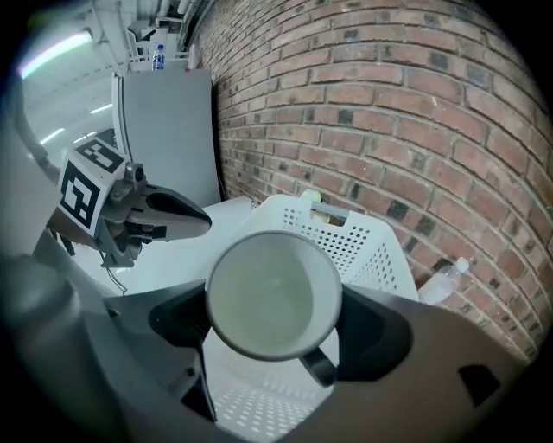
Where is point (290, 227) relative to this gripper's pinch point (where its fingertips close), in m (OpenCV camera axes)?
(0.038, -0.034, 0.202)

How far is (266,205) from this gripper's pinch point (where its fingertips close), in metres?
0.175

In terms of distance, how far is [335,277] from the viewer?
0.293 feet

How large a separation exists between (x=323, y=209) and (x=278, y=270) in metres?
0.196

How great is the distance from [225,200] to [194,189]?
270 mm

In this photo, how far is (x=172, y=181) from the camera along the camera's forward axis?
25.37 inches

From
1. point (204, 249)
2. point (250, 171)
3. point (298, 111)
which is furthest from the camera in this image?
point (250, 171)

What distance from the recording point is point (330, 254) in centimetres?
30.2

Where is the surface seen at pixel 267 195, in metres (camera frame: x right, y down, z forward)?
(-0.048, -0.112, 0.598)

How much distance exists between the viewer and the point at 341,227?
0.857 ft

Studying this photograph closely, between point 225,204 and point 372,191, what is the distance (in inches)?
25.17

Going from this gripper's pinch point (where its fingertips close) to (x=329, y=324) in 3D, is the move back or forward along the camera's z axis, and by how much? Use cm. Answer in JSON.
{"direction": "back", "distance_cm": 3.1}

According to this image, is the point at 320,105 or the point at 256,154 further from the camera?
the point at 256,154

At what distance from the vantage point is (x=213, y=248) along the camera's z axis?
1.369ft

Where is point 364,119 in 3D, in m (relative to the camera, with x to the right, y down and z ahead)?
(0.193, -0.224, 0.216)

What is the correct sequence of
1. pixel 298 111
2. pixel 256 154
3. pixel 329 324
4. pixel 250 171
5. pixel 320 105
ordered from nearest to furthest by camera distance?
pixel 329 324
pixel 320 105
pixel 298 111
pixel 256 154
pixel 250 171

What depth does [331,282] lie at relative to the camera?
8.8 centimetres

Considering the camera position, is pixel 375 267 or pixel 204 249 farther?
pixel 204 249

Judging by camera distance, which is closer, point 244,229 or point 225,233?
point 244,229

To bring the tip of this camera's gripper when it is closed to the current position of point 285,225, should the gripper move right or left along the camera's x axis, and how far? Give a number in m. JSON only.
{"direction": "right", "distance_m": 0.026}

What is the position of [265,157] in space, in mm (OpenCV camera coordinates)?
(-50, -262, 510)

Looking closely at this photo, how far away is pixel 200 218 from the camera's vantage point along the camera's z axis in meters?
0.159

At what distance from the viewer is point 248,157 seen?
1.963 feet

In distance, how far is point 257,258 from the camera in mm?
100

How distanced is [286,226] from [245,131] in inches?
20.53

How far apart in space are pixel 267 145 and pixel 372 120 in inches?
14.84

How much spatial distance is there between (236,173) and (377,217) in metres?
0.749
